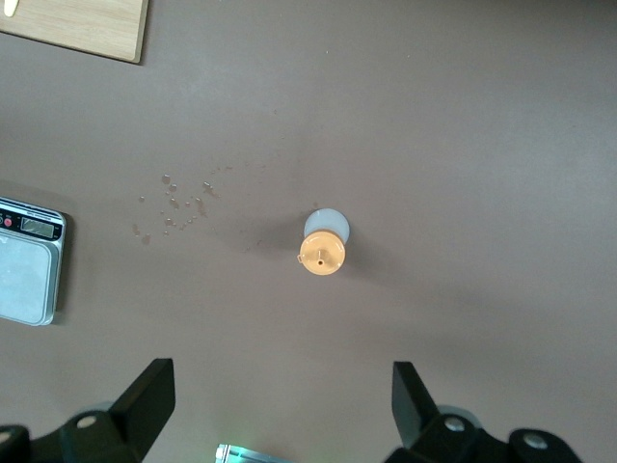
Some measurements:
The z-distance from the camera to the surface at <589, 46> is 521 millimeters.
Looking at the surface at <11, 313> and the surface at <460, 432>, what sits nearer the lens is the surface at <460, 432>.
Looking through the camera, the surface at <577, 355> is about 599 millimeters away.
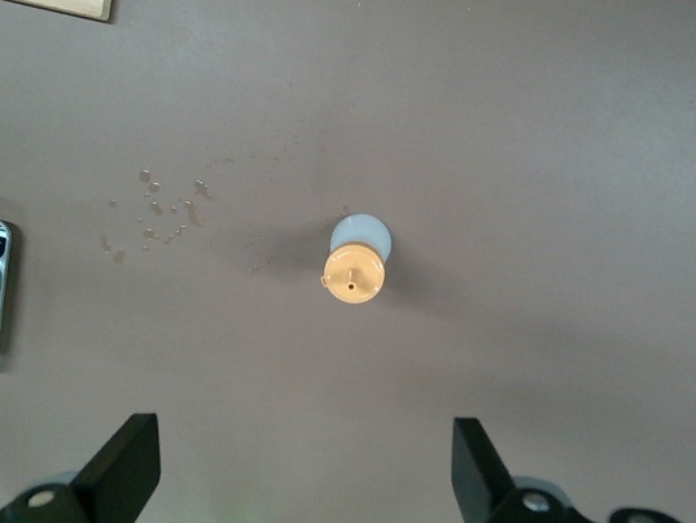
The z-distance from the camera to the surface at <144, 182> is 597 millimeters.
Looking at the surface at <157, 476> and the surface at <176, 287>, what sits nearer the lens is the surface at <157, 476>.
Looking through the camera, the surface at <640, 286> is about 584 millimeters away.
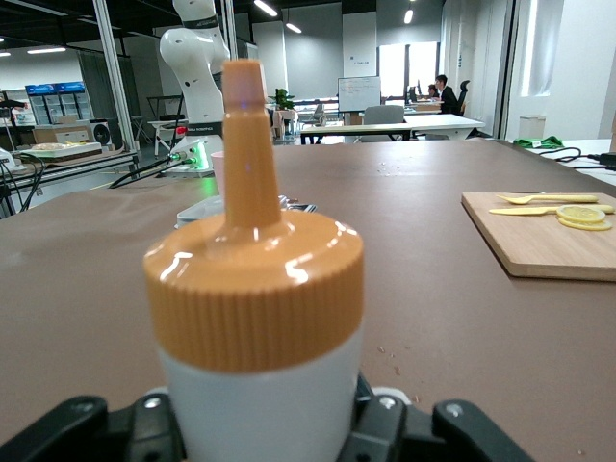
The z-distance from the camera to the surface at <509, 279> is 400 millimeters.
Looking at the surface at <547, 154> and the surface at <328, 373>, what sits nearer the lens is the surface at <328, 373>.
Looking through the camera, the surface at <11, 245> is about 577 millimeters away.
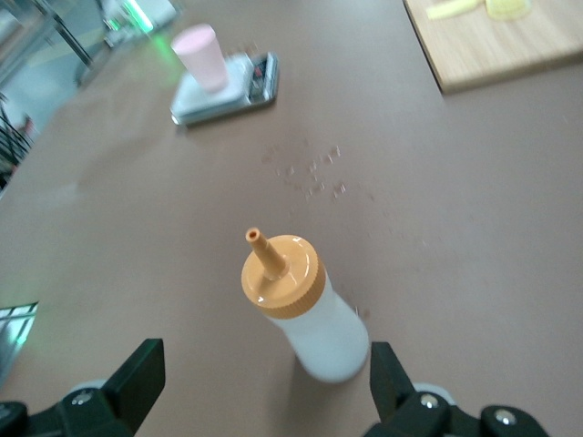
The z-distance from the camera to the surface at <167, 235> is 510 millimeters.
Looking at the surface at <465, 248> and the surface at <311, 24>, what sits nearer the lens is the surface at <465, 248>.
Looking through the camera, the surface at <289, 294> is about 211 millimeters away.
